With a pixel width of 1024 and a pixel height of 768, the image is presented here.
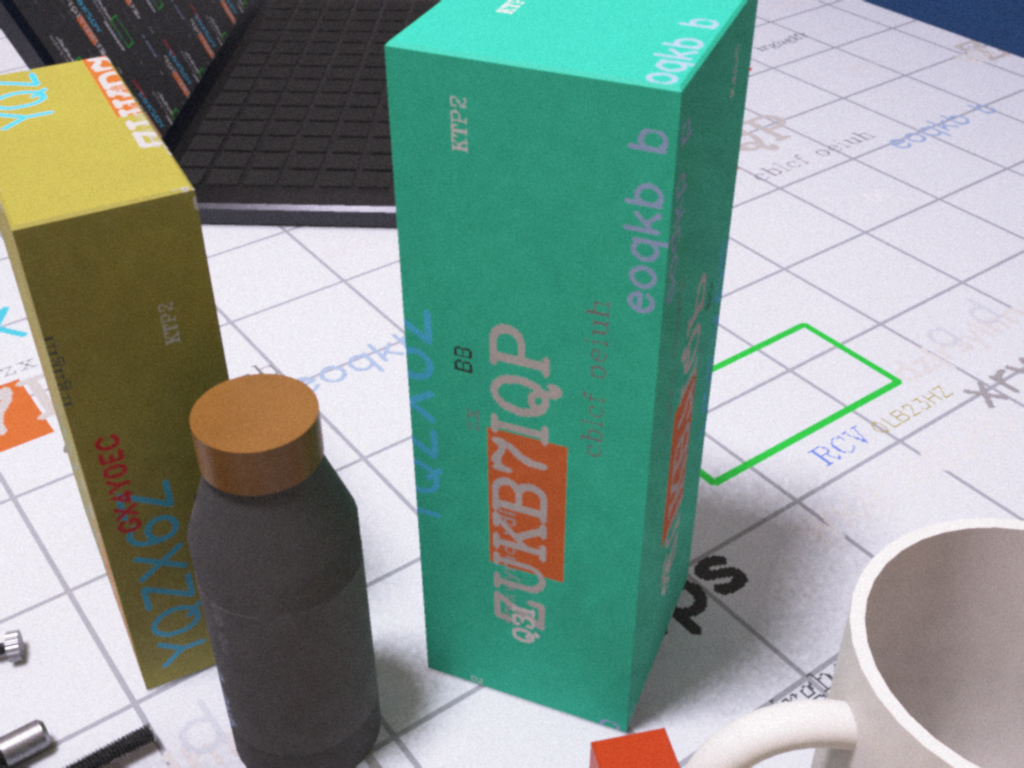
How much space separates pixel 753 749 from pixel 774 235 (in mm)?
367

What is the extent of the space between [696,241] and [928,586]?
0.100m

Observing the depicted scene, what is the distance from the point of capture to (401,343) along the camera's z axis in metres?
0.506

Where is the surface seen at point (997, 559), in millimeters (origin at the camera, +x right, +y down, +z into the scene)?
(115, 42, 283)

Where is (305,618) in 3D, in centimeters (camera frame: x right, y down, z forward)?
(-5.1, 5.8, 29.5)

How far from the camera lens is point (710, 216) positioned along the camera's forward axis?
0.286 m

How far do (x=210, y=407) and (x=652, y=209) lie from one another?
0.374ft

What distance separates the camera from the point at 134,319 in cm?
29.1

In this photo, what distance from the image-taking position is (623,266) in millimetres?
256

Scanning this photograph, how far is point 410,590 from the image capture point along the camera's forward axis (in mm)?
393

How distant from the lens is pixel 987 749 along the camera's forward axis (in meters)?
0.321

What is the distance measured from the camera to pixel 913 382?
483 millimetres

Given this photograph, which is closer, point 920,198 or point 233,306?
point 233,306

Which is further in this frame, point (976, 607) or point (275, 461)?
point (976, 607)

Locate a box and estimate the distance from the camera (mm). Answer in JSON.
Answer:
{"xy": [116, 332], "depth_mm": 290}

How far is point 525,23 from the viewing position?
0.837ft

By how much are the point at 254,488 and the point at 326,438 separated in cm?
18.2

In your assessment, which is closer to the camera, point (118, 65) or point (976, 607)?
point (976, 607)
